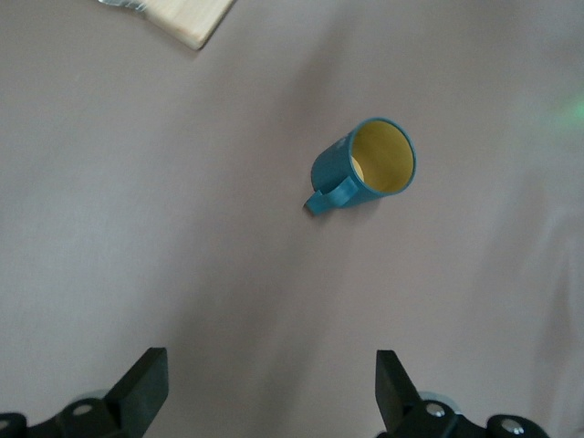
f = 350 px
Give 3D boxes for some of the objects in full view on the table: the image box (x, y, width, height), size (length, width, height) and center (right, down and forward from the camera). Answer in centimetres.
blue mug: [306, 118, 110, 97], [9.1, 8.6, 9.1], [7.1, -4.9, 38.8] cm

